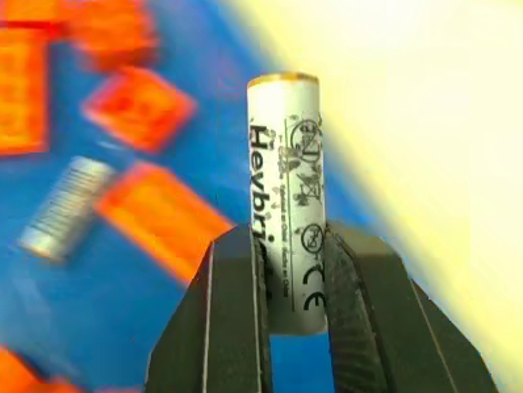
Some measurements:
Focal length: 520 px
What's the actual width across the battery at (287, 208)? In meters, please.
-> 0.013 meters.
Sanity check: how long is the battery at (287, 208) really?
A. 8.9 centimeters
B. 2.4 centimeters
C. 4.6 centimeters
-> C
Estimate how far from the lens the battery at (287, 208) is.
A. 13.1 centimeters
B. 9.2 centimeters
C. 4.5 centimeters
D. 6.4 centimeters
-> B
